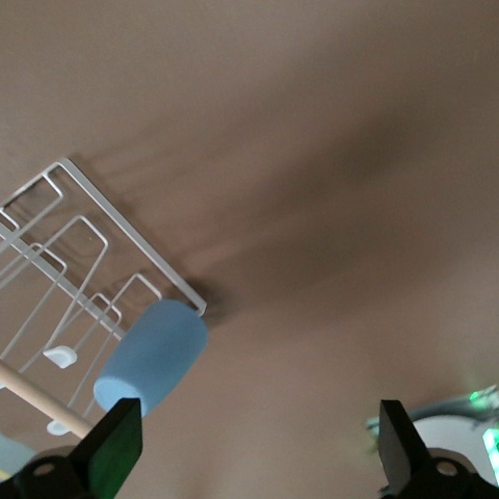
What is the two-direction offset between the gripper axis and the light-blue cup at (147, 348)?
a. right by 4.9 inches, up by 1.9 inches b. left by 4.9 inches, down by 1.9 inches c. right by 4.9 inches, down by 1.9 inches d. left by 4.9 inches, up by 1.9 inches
b. left by 4.9 inches, down by 1.9 inches

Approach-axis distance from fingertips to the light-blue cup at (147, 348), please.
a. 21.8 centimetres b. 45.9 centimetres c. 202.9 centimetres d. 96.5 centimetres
a. 21.8 centimetres

